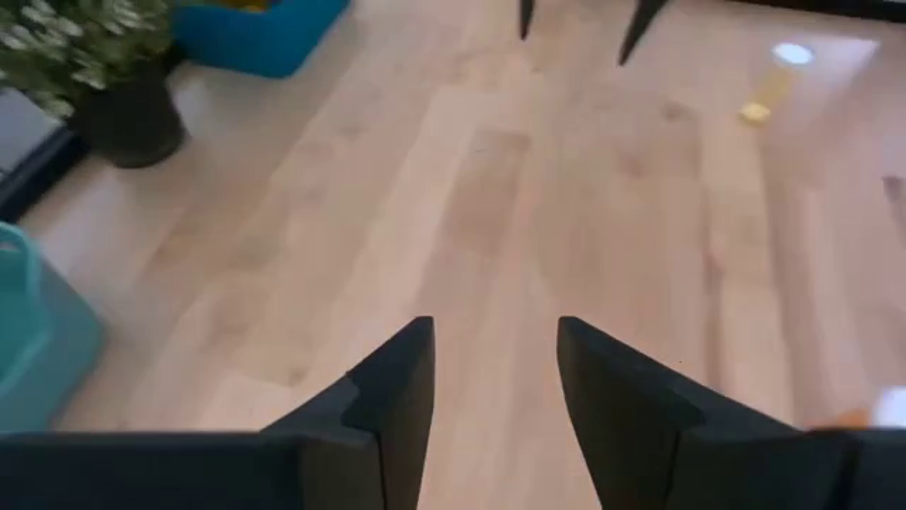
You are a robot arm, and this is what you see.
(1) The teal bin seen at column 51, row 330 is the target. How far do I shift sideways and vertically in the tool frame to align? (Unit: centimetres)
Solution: 22.0 to the left, 5.9 down
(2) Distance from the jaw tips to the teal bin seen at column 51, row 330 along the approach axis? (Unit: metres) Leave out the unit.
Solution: 0.110
